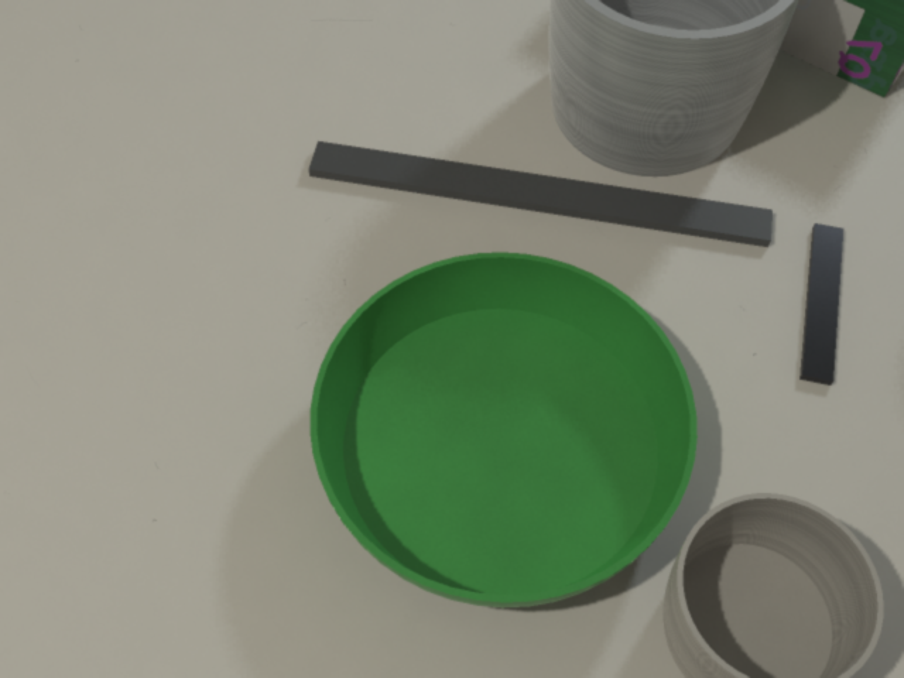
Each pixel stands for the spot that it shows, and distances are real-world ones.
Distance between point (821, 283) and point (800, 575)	10.7 cm
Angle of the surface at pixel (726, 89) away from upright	2°
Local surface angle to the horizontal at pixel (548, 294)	72°
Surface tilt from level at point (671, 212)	0°
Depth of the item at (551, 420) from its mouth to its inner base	2.3 cm
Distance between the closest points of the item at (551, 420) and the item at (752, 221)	4.0 cm
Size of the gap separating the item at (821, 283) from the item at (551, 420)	4.8 cm
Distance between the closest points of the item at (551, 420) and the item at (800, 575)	0.7 cm
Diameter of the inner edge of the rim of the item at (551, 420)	11.1 cm
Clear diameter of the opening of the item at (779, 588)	5.0 cm
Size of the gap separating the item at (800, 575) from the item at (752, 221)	11.3 cm
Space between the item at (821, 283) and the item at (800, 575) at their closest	6.2 cm
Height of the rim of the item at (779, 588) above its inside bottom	3.2 cm
